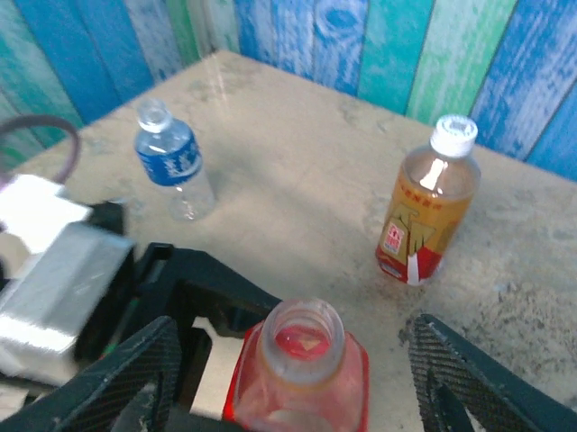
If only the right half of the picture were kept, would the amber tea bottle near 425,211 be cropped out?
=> no
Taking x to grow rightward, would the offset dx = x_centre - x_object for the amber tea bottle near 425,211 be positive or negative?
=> negative
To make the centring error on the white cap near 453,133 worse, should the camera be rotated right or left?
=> left
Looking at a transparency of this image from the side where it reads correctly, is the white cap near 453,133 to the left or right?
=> right
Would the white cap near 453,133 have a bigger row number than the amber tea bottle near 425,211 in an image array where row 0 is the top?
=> no
